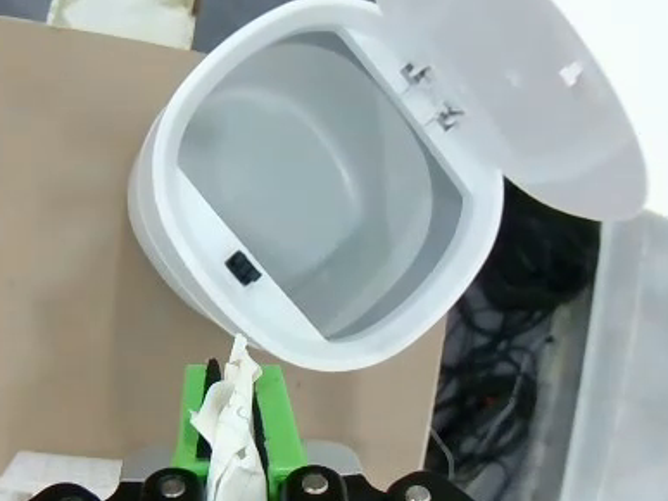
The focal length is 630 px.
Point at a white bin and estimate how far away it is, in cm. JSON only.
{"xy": [339, 147], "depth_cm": 32.9}
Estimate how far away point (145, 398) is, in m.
0.34
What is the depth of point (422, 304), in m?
0.24
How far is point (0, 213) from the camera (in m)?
0.32
